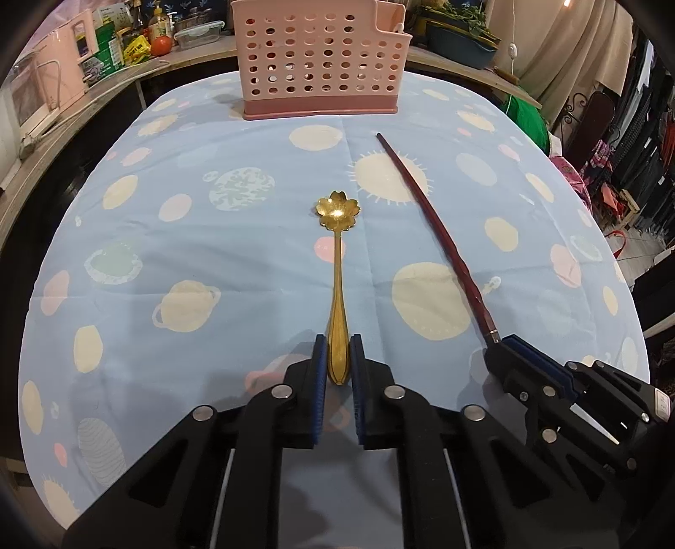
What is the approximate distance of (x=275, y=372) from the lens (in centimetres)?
11.9

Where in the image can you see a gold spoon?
(337,270)

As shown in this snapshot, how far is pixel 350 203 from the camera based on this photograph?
0.172m

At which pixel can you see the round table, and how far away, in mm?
[169, 210], 166 mm

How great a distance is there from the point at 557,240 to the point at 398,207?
16.8 cm

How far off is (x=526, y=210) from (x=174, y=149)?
359 mm

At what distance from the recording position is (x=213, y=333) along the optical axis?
0.125 metres

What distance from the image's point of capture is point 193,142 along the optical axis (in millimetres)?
214

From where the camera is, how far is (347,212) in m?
0.169

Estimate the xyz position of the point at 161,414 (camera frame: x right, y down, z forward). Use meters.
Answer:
(-0.093, 0.074, 0.098)

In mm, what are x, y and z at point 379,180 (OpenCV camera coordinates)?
(33, -73, 193)

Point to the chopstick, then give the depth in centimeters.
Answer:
(444,237), 16.7 centimeters

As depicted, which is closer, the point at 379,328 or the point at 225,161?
the point at 379,328

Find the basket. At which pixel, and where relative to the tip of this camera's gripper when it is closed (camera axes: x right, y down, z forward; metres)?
(319,64), offset (-0.018, -0.245, 0.067)

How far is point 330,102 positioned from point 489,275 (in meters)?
0.235

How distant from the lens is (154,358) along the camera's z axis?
11.3 cm

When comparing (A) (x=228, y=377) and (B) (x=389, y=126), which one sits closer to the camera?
(A) (x=228, y=377)

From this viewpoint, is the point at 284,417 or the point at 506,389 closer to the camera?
the point at 284,417

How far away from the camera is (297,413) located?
0.238 feet

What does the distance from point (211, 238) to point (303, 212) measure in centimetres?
6.5

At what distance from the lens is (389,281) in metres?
0.149
